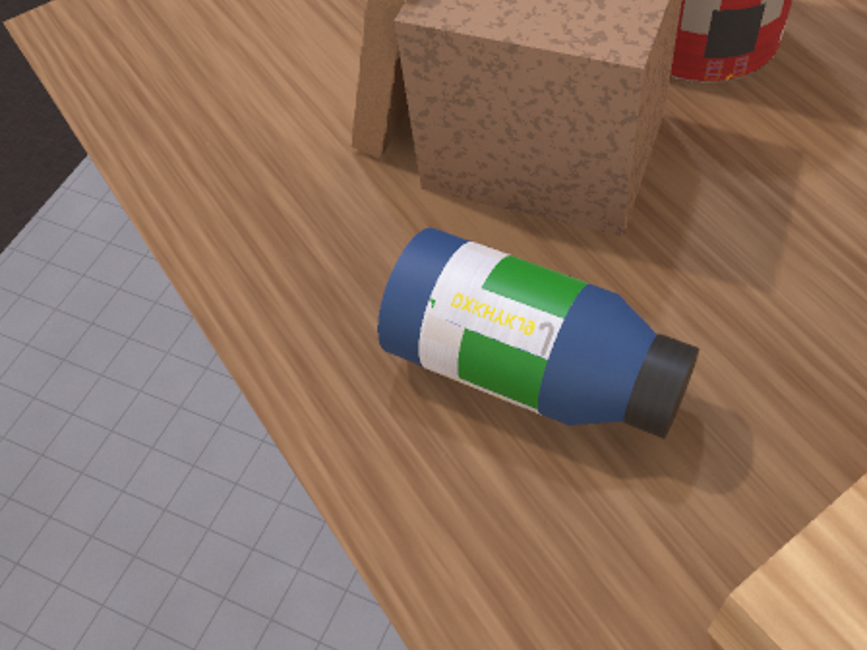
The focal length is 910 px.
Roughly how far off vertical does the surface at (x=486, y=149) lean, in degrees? 0°
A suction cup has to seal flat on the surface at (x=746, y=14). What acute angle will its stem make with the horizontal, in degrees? 0°
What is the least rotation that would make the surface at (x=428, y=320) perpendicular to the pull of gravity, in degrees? 47°
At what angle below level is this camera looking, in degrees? 57°
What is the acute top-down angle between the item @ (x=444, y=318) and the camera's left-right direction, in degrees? 28°
